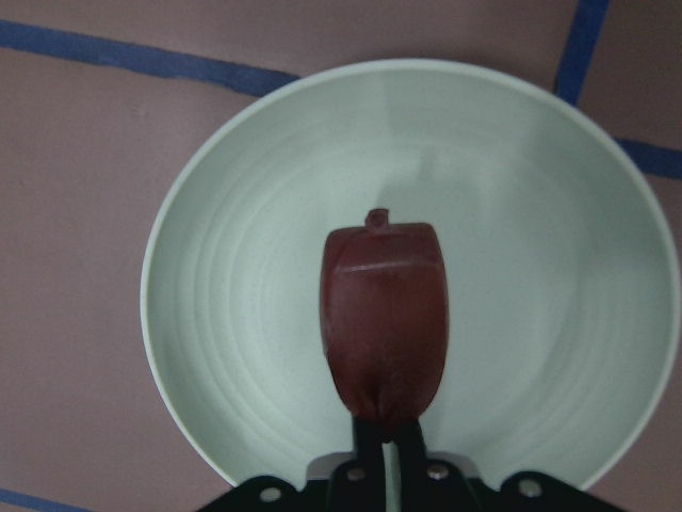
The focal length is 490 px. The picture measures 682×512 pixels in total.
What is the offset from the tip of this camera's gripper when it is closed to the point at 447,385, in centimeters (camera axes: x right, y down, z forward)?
(3.2, -0.2, 5.4)

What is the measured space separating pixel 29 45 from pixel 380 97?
0.452ft

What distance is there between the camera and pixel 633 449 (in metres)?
0.220

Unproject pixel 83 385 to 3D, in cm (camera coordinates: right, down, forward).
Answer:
(-12.6, 6.2, 24.0)

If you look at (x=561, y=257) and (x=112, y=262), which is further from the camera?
(x=112, y=262)

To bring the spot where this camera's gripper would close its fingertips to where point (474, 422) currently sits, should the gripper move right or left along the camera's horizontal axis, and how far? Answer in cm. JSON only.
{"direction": "right", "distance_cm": 4.5}

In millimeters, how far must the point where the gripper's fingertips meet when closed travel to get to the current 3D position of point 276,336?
72

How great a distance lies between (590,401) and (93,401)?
0.744ft

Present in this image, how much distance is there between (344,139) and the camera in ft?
0.581

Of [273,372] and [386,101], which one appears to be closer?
[386,101]

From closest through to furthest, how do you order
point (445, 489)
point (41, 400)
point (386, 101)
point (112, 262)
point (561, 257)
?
1. point (445, 489)
2. point (386, 101)
3. point (561, 257)
4. point (112, 262)
5. point (41, 400)

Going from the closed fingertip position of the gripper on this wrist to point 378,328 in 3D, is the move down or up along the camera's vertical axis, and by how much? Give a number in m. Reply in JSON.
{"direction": "up", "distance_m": 0.039}

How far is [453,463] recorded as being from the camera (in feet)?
0.388

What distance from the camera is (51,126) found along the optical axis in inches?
7.80

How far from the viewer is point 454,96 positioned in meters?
0.160

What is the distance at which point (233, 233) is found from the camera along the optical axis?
0.637 ft

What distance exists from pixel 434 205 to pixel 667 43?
9.4cm

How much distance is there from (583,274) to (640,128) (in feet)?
0.183

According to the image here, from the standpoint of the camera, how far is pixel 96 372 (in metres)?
0.237

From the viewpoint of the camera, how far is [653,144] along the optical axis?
178 millimetres

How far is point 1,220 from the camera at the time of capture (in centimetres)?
21.5

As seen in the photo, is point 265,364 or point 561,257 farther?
point 265,364

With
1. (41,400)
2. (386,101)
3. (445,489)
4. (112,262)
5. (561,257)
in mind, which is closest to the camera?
(445,489)

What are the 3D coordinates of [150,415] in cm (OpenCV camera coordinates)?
(-9.5, 7.7, 24.2)

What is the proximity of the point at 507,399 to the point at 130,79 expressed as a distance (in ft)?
0.657

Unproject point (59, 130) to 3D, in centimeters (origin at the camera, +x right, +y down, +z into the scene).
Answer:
(-11.5, -5.1, 19.8)

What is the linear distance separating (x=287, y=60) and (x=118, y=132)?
2.91 inches
